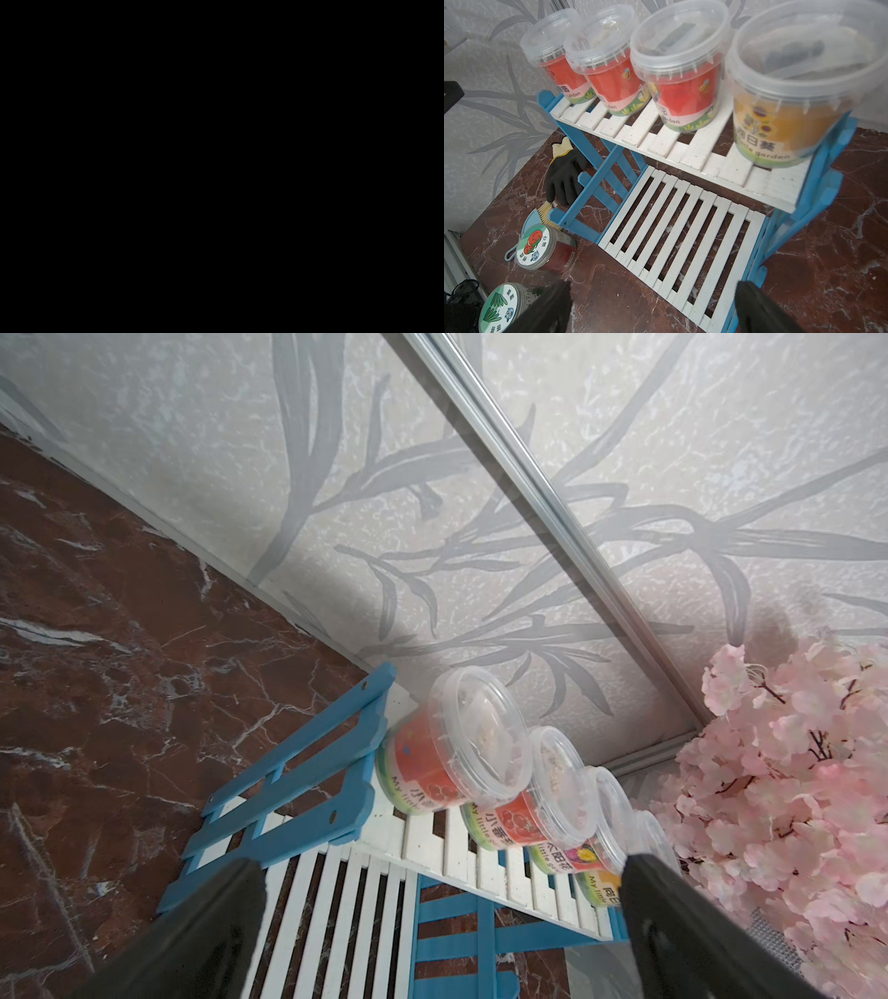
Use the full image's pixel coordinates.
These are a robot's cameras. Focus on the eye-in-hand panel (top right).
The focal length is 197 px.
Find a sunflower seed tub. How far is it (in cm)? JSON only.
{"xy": [803, 90], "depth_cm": 8.1}
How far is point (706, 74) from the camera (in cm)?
12.6
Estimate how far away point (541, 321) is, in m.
0.072
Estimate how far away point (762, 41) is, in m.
0.104
